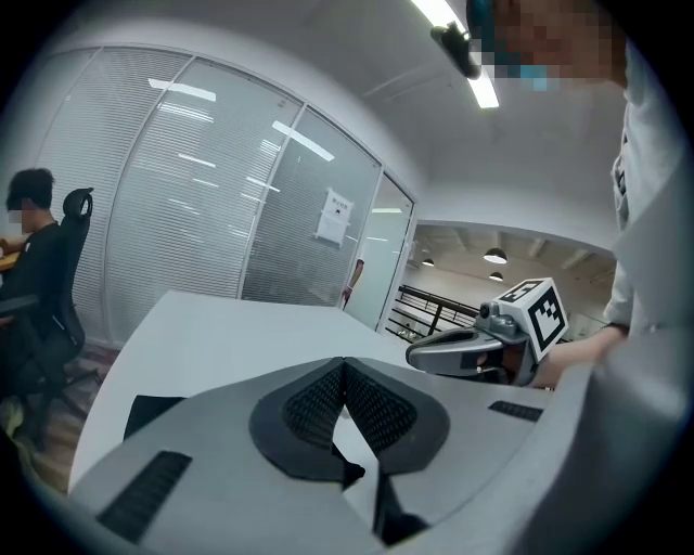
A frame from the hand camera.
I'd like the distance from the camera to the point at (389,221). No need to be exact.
Around 2.1 meters
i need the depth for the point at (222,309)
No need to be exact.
Around 0.6 meters
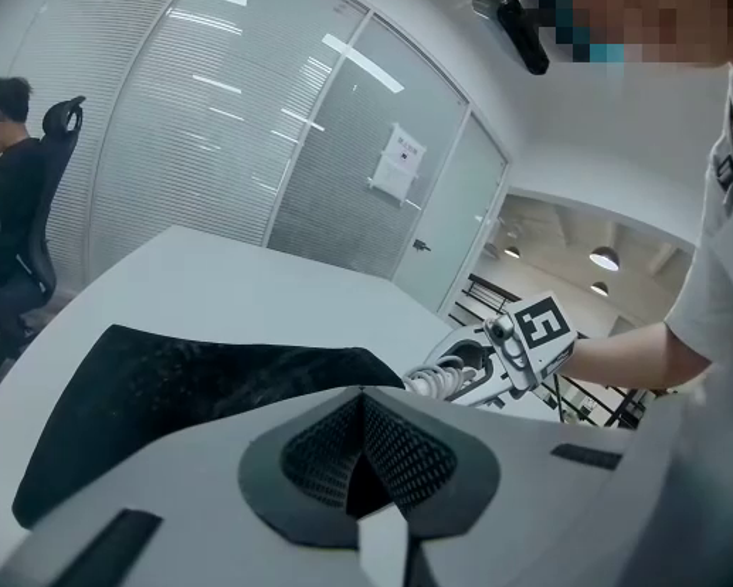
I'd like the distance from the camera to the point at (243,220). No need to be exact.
Around 1.1 meters
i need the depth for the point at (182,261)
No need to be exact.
Around 0.4 meters
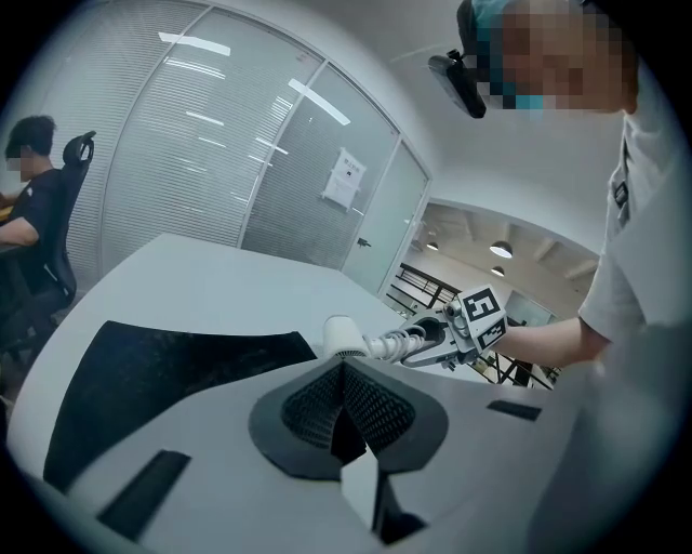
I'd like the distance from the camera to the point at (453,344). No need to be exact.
Around 0.2 meters
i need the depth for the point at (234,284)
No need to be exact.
Around 0.4 meters
